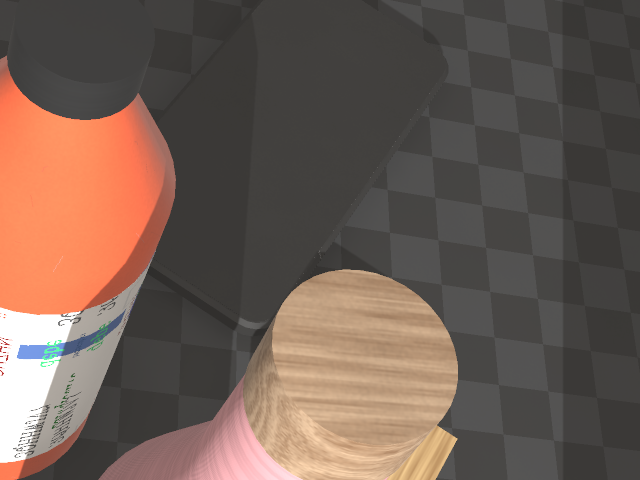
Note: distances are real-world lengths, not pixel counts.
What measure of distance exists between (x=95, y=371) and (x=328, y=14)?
0.217 m

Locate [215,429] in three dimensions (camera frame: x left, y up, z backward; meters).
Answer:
(0.018, -0.032, -0.249)

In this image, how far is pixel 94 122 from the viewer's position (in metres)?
0.323

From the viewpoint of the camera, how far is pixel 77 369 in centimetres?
38.9

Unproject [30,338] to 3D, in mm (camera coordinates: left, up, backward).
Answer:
(72, -24, -364)

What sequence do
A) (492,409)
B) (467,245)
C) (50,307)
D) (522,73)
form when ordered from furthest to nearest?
(522,73)
(467,245)
(492,409)
(50,307)

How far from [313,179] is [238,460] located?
11.46 inches

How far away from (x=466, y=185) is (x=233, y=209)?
9.9 cm

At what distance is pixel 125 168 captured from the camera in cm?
33.6

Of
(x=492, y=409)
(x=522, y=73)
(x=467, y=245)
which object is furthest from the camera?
(x=522, y=73)

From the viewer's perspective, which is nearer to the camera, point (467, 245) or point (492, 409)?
point (492, 409)

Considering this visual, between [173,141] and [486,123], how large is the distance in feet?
0.432

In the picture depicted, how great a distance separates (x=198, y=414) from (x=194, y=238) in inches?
2.43

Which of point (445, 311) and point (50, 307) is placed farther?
point (445, 311)

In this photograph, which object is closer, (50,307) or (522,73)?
(50,307)

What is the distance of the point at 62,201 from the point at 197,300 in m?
0.160

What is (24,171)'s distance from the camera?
0.327 metres

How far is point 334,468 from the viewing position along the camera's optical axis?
224 mm

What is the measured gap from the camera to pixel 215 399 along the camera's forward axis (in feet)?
1.560

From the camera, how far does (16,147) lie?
325 millimetres

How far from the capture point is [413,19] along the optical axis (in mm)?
593

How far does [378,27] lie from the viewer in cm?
57.3

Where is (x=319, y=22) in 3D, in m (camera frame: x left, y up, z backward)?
(0.000, 0.084, -0.565)
